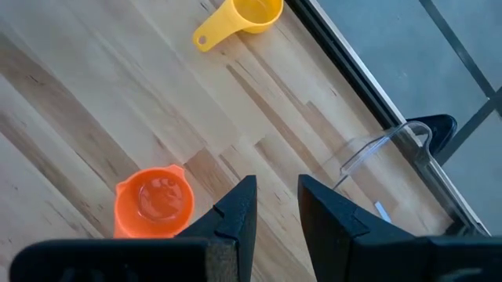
> Should the orange cup at (154, 200) be moved right or left so that it lands in the horizontal middle of the photo?
right
> Does the yellow measuring cup at (218, 26) have to be shifted right or left in the frame to come in line with the gripper?
right
> Toward the orange cup at (154, 200), does the yellow measuring cup at (218, 26) need to move up or down in the image?
down
